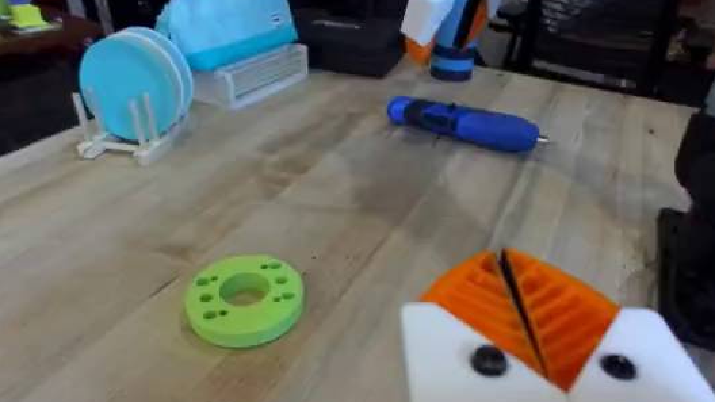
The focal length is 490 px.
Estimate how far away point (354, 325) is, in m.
0.392
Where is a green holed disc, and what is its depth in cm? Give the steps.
Location: (244, 293)
Edges: (186, 301), (302, 301)
Apparent size = 302 - 186 = 116 px
True size ≈ 8.8 cm
Depth = focal length * true size / apparent size = 490 * 8.8 / 116 = 37.2 cm
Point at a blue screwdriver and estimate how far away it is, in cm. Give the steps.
Location: (500, 131)
Edges: (388, 109), (547, 141)
Apparent size = sqrt((547 - 388)^2 + (141 - 109)^2) = 162 px
True size ≈ 22.8 cm
Depth = focal length * true size / apparent size = 490 * 22.8 / 162 = 69.0 cm
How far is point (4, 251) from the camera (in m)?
0.442
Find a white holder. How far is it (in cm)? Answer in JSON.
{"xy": [153, 144], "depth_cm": 58.8}
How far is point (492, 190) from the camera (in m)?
0.578
